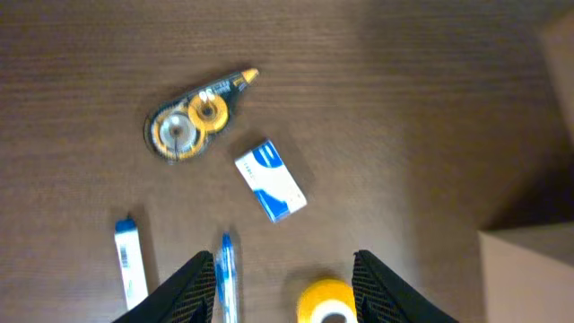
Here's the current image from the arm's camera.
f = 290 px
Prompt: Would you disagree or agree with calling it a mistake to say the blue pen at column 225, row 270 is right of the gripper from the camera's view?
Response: Agree

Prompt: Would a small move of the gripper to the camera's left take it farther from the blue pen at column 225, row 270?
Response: No

